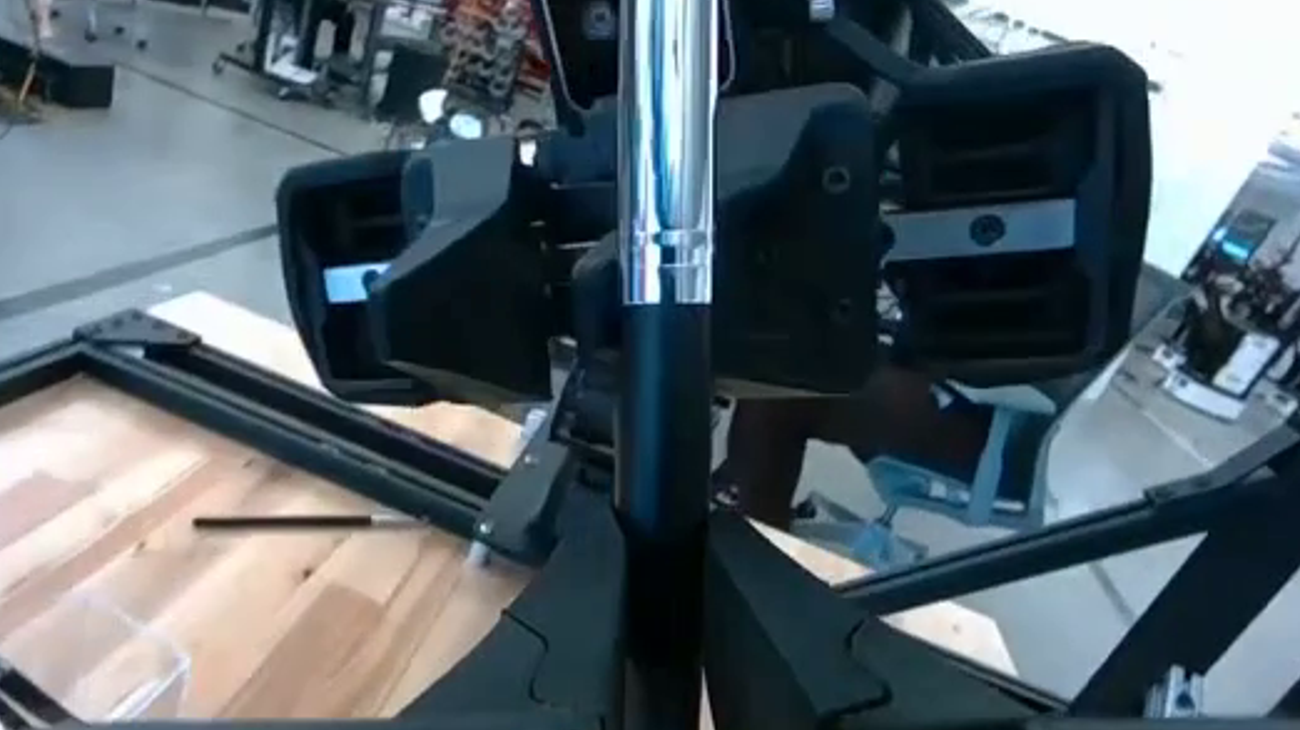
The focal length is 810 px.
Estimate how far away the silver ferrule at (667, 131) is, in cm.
9.7
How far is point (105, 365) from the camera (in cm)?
55.4
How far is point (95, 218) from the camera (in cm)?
283.5
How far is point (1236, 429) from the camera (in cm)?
435.9
